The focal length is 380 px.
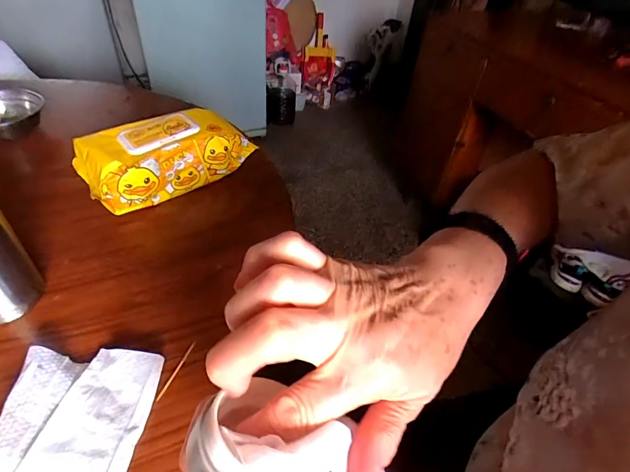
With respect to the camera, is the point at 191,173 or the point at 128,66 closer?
the point at 191,173

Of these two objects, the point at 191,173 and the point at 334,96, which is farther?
the point at 334,96

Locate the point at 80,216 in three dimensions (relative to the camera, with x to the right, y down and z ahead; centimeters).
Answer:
(-28.6, -2.4, 46.3)

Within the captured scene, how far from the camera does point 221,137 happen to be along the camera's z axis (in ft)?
1.66

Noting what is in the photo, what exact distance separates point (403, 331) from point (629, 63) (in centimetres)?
126.0

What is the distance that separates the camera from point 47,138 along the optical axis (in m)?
0.62

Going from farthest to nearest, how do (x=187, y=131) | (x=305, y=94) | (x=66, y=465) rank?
(x=305, y=94) > (x=187, y=131) > (x=66, y=465)

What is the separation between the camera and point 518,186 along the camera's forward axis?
1.055 feet

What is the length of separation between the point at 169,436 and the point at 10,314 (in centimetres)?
20.7

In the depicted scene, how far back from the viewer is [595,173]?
1.004 feet

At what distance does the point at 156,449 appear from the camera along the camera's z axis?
290 millimetres

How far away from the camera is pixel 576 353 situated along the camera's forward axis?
30.9cm

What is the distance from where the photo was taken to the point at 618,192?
29.6cm

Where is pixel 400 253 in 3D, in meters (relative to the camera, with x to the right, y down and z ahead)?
(0.401, 0.082, 1.776)

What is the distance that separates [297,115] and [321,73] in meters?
0.34

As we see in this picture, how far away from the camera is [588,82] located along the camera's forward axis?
1.01 metres

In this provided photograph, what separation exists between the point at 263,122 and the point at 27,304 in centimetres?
218.2

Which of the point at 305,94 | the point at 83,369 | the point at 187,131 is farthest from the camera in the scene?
the point at 305,94

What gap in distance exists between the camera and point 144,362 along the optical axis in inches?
12.90

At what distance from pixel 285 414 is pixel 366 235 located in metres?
1.51

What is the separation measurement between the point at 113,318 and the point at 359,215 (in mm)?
1356

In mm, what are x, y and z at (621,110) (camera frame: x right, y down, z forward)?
(816, -335, 1009)

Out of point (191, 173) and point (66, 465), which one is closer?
point (66, 465)
